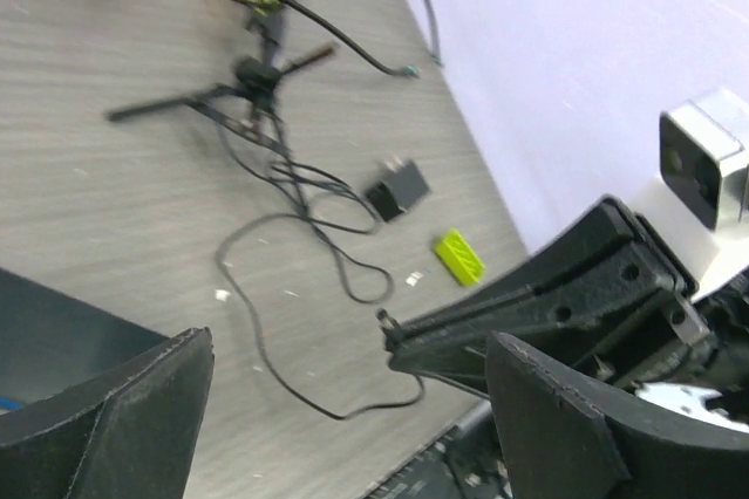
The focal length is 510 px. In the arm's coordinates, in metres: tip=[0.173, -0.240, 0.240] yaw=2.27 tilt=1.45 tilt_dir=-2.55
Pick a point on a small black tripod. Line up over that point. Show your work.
Small black tripod: at (258, 75)
Spot straight below the gripper: (110, 463)
Gap right in the image ≈ 0.020 m
Gap up in the image ≈ 0.284 m
Image right, in the arm's axes = (cos(yaw), sin(yaw)) = (cos(2.27), sin(2.27)) = (-0.644, 0.765)
Image up, in the arm's axes = (-sin(yaw), cos(yaw)) = (-0.765, -0.644)
Move = gap right × image right + gap up × image up = 0.020 × (-0.644, 0.765) + 0.284 × (-0.765, -0.644) = (-0.230, -0.168) m
Goal = tip + move = (0.173, -0.240) + (-0.230, -0.168) = (-0.057, -0.408) m
Distance to move = √((-0.230)² + (-0.168)²) = 0.285 m
Lined up before the move (within 0.02 m)? 0.285 ≥ 0.02, so no
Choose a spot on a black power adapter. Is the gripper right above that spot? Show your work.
Black power adapter: at (395, 193)
Spot straight below the gripper: (110, 463)
Gap right in the image ≈ 0.210 m
Gap up in the image ≈ 0.294 m
Image right, in the arm's axes = (cos(yaw), sin(yaw)) = (cos(2.27), sin(2.27)) = (-0.644, 0.765)
Image up, in the arm's axes = (-sin(yaw), cos(yaw)) = (-0.765, -0.644)
Move = gap right × image right + gap up × image up = 0.210 × (-0.644, 0.765) + 0.294 × (-0.765, -0.644) = (-0.360, -0.029) m
Goal = tip + move = (0.173, -0.240) + (-0.360, -0.029) = (-0.187, -0.269) m
Distance to move = √((-0.360)² + (-0.029)²) = 0.361 m
Lined up (within 0.02 m)? 0.361 ≥ 0.02, so no
